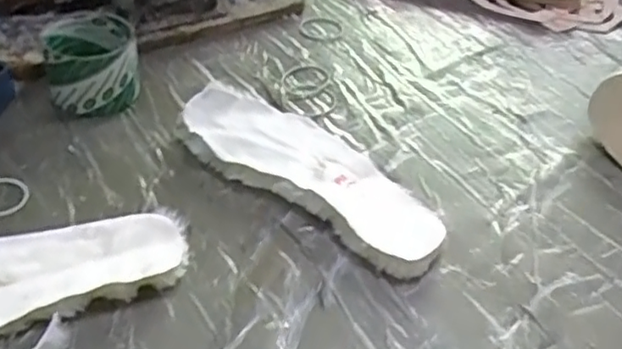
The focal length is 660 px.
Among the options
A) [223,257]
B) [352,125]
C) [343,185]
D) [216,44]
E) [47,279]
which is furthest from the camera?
[216,44]

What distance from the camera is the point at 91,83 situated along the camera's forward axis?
577 millimetres

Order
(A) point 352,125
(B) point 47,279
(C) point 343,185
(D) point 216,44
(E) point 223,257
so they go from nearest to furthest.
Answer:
(B) point 47,279 < (E) point 223,257 < (C) point 343,185 < (A) point 352,125 < (D) point 216,44

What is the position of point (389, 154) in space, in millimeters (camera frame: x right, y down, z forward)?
(69, -17, 583)

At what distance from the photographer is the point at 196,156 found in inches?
21.69

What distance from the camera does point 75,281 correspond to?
0.44 m

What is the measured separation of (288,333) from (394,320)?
0.243ft

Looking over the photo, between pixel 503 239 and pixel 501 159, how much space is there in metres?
0.10

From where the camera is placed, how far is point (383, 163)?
57.2cm

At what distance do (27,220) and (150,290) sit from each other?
121 mm

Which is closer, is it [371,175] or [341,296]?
[341,296]

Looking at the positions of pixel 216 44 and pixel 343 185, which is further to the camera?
pixel 216 44

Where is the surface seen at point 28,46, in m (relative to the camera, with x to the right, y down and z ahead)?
(-0.268, -0.122, 0.630)

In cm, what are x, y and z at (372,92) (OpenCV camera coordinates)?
(6.1, -8.1, 65.4)

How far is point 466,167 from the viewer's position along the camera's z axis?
58.5 cm

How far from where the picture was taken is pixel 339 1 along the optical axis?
2.552 feet

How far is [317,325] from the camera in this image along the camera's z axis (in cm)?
44.5

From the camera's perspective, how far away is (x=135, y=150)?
1.851 ft

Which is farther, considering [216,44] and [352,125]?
[216,44]

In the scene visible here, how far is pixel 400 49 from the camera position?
2.338ft

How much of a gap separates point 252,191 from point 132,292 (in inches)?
5.18

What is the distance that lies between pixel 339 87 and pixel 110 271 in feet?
1.00

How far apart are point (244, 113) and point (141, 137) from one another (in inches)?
3.62
